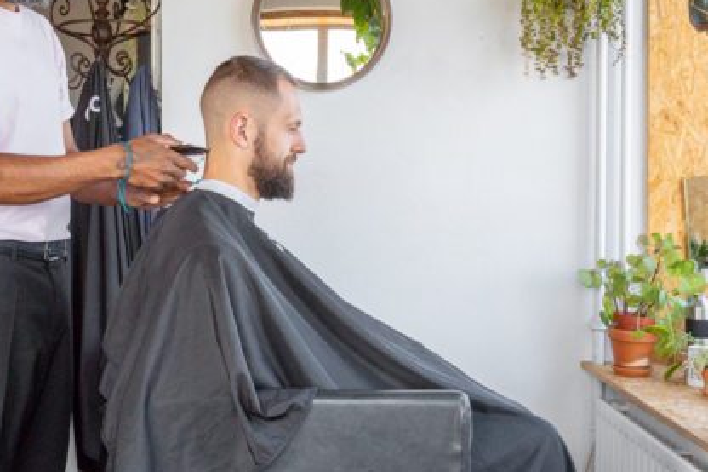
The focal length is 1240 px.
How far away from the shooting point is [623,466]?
299 cm

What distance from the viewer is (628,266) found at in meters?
3.11

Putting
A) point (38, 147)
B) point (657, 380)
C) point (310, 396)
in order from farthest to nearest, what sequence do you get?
point (657, 380)
point (38, 147)
point (310, 396)

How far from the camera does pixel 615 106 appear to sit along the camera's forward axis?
3.22 m

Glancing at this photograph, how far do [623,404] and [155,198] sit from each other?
1388mm

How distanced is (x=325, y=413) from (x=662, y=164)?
163 cm

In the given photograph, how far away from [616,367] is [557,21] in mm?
849

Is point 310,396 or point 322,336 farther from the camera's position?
point 322,336

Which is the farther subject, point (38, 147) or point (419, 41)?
point (419, 41)

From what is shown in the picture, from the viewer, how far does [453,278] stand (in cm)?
327

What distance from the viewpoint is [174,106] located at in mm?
3192

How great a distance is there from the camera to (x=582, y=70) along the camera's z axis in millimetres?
3243

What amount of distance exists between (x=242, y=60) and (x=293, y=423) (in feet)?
2.54

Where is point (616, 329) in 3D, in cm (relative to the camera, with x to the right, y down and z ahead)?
(61, 22, 301)

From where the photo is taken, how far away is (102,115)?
3092 millimetres

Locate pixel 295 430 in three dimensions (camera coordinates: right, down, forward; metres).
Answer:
(-0.09, 0.30, 1.91)

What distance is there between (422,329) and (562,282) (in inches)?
14.9

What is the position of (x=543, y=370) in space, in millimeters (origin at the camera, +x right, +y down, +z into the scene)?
(483, 346, 3296)

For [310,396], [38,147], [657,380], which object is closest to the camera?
[310,396]

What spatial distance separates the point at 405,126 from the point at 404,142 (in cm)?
4

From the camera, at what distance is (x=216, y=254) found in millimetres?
2177

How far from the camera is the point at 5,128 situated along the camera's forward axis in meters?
2.23

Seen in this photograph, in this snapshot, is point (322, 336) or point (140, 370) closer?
point (140, 370)
